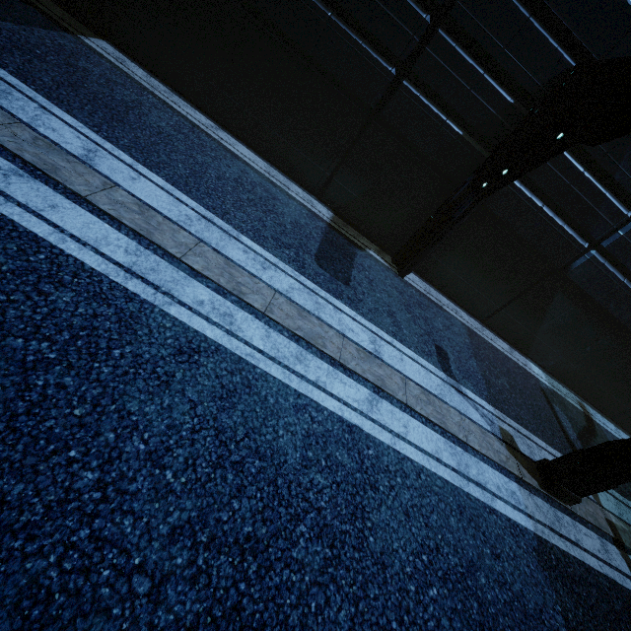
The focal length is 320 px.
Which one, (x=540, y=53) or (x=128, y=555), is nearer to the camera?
(x=128, y=555)

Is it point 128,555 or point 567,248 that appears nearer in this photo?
point 128,555

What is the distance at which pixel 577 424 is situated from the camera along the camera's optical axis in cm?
848

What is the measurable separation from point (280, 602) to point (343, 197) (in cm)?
778

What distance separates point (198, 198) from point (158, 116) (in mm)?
2504

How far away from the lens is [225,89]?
284 inches

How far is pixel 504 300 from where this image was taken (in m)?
8.87

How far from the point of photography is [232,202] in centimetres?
562

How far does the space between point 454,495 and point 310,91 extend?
8.02 meters

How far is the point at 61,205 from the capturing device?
348 centimetres

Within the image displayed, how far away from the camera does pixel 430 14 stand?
19.4 ft

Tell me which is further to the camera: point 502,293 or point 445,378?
point 502,293

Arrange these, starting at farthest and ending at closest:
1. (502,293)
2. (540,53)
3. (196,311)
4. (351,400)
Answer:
(502,293) > (540,53) > (351,400) > (196,311)

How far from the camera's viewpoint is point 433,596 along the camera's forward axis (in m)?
3.01

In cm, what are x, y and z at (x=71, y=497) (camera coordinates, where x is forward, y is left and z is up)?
(204, 158, -118)

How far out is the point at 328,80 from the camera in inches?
266

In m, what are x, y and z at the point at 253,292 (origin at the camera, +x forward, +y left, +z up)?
(4.35, 0.85, 0.32)

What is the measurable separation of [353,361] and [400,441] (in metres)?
1.23

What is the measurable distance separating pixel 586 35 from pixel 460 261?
15.2 feet

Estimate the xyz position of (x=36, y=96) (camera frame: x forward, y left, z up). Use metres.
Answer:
(4.44, 3.92, 3.09)

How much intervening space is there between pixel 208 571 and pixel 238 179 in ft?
20.2

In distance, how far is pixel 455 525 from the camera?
3752mm

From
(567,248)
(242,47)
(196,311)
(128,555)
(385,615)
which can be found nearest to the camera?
(128,555)
